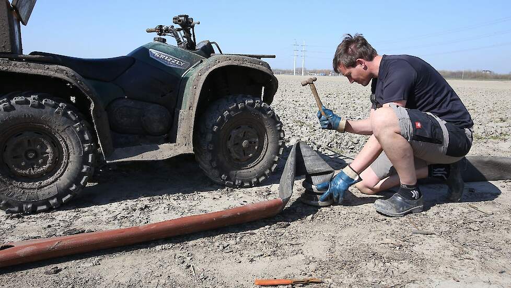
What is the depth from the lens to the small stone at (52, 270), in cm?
250.8
